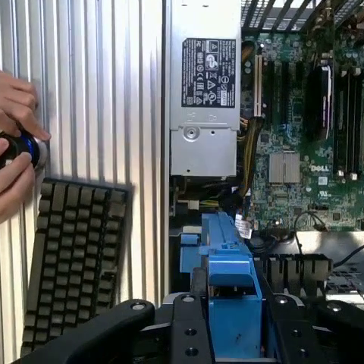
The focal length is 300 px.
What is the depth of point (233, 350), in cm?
11.5
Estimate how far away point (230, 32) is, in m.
0.279
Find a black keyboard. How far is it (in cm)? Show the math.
Position in the image: (76, 258)
Edges: (32, 266), (116, 277)
Apparent size = √((116 - 32)² + (277 - 266)²) = 85 px
True size ≈ 12.0 cm
Depth = focal length · true size / apparent size = 300 · 12.0 / 85 = 42.4 cm
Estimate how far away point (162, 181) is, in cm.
28.4
